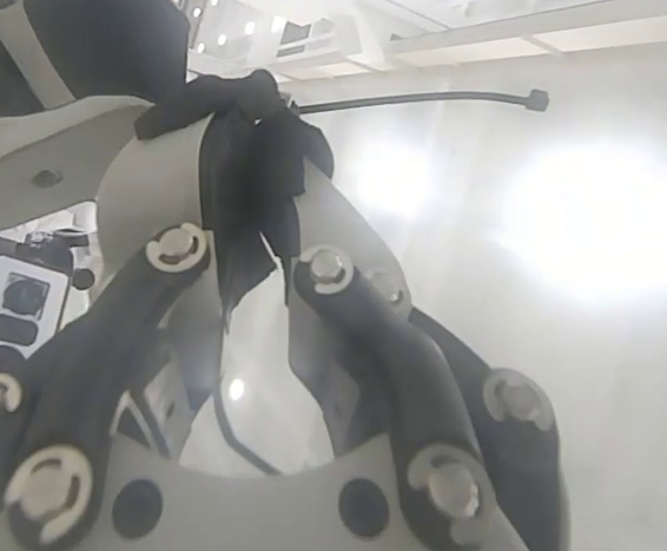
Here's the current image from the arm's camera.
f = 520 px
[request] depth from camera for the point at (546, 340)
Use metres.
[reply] Roughly 4.552 metres
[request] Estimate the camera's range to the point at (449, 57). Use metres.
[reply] Roughly 5.440 metres
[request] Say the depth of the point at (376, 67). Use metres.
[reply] Roughly 5.983 metres
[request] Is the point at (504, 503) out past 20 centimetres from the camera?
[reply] No
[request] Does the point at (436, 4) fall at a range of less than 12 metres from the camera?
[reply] Yes
